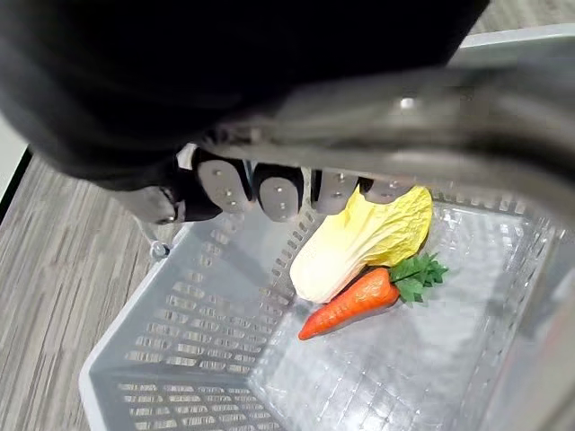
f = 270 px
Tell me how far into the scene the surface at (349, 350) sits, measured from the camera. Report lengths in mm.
In this image, the depth of the surface at (349, 350) is roughly 304 mm.
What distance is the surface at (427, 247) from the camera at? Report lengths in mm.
The surface at (427, 247) lies at roughly 306 mm from the camera.
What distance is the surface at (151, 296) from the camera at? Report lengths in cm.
Looking through the camera, the surface at (151, 296) is about 21.6 cm away.
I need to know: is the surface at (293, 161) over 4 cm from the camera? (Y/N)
Y.
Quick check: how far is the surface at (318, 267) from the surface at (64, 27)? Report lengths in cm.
The distance of the surface at (318, 267) from the surface at (64, 27) is about 28.8 cm.
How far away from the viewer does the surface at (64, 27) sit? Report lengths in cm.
Relative to the camera, the surface at (64, 27) sits at a depth of 4.0 cm.
